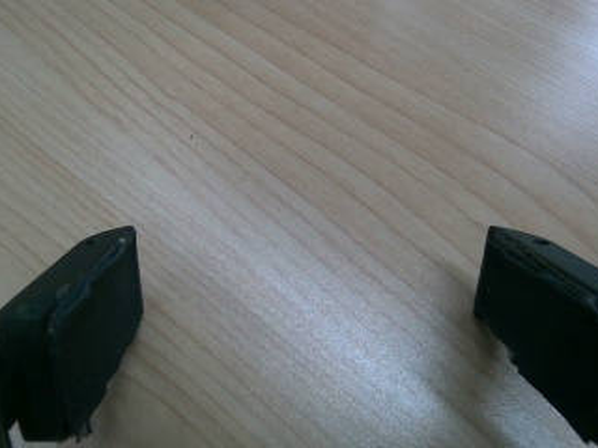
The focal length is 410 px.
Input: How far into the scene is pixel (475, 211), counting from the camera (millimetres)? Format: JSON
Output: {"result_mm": 118}
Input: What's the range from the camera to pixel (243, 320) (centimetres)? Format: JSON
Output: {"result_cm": 10.0}
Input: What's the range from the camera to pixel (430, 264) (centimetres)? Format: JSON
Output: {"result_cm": 10.9}
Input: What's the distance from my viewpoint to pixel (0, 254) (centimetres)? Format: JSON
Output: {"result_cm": 10.4}
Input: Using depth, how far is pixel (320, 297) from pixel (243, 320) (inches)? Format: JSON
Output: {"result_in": 0.8}
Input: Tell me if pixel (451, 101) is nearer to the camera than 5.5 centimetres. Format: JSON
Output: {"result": false}
